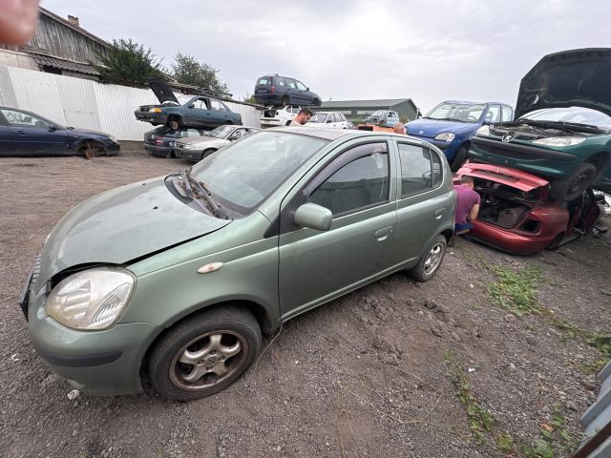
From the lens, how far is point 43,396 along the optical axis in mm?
1754

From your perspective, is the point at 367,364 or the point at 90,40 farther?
the point at 90,40

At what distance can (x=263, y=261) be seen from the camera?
69.1 inches

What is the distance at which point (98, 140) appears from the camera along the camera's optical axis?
8.84m

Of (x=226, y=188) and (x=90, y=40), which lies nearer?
(x=226, y=188)

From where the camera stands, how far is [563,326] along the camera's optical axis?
9.74 ft

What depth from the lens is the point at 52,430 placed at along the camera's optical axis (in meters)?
1.59

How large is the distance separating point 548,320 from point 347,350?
93.3 inches

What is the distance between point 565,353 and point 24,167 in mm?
10376

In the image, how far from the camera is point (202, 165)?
2.60 metres

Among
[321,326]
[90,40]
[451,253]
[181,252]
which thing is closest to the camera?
[181,252]

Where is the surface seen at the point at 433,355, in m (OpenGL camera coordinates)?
(1.08, -1.07, -2.41)

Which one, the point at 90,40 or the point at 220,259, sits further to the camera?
the point at 90,40

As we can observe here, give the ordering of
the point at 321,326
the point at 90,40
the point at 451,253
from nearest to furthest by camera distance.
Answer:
1. the point at 321,326
2. the point at 451,253
3. the point at 90,40

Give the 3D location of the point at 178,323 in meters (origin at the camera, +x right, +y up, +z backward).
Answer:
(-0.71, -0.53, -1.59)

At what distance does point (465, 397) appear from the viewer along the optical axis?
206cm

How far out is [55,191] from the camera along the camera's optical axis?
17.6ft

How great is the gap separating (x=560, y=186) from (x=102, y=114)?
52.6 feet

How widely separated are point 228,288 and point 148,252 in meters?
0.46

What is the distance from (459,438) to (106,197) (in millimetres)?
3015

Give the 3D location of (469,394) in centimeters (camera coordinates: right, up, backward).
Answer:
(120, -121, -209)

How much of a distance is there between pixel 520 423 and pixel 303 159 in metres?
2.34

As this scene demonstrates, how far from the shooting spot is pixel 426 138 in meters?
6.84
